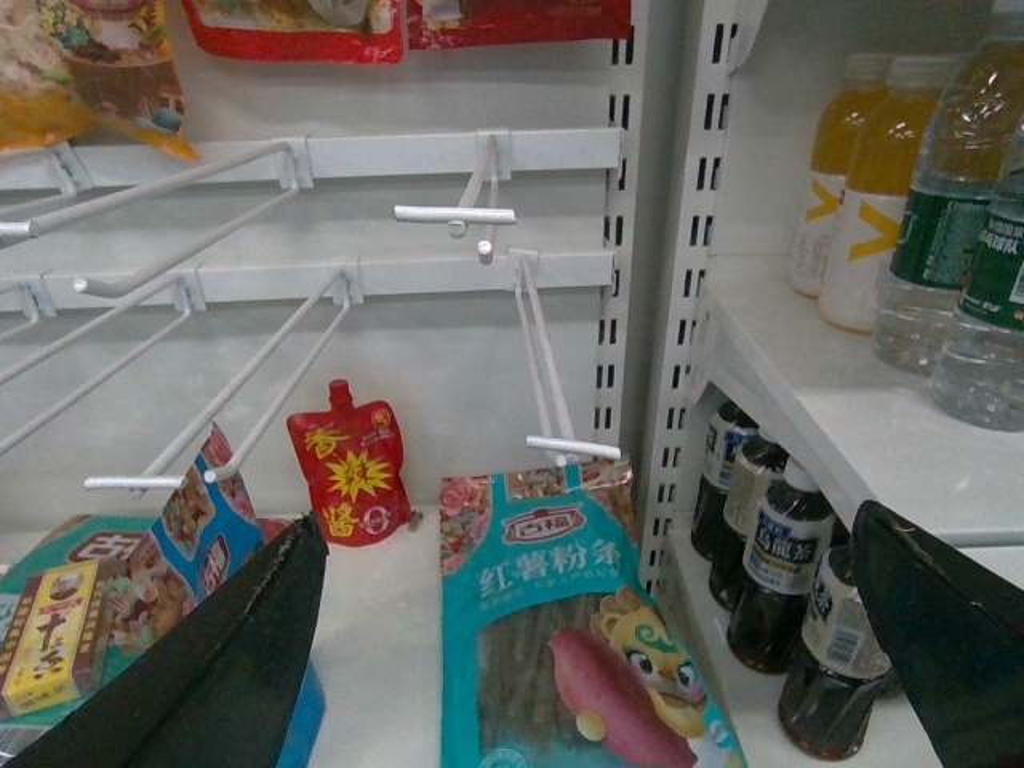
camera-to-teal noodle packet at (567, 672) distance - 45.0 centimeters
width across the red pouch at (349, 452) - 9.3 centimeters
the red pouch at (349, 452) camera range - 59.8 centimeters
